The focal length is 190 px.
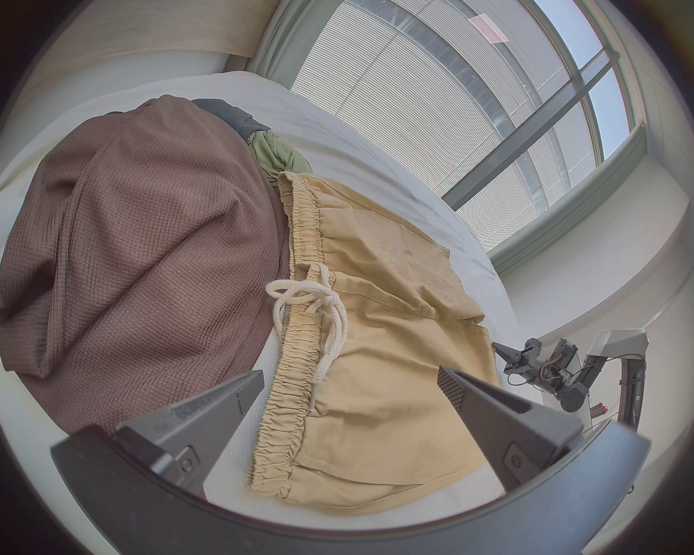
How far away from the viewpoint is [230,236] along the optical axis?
0.14m

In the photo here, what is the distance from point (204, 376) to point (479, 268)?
955mm

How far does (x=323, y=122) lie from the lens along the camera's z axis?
57.1 cm

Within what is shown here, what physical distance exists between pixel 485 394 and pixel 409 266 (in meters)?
0.28

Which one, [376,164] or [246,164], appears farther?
[376,164]

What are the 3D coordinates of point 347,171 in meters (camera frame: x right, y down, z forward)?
(0.002, -0.250, 0.405)

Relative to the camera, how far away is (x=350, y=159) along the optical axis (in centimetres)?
45.4

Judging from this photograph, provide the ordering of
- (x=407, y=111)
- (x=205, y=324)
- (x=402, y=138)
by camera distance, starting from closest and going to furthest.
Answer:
(x=205, y=324) < (x=407, y=111) < (x=402, y=138)

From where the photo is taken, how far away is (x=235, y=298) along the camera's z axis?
130mm

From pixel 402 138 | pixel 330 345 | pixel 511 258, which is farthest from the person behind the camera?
pixel 511 258

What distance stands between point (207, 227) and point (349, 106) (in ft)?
4.09

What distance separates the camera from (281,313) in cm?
16.3

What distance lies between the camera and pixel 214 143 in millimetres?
144

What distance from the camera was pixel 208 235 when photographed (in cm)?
12.1

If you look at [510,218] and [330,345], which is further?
[510,218]

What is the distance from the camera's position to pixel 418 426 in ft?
0.56

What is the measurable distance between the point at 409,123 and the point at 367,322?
1.32 m

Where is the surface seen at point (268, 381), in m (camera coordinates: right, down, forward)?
(-0.059, 0.079, 0.125)

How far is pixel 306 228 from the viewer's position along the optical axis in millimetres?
192

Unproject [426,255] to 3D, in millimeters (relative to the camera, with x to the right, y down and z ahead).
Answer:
(184, -51, 411)

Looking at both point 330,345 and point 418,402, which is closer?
point 330,345

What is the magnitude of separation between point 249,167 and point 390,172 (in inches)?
23.92

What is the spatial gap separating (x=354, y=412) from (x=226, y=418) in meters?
0.12
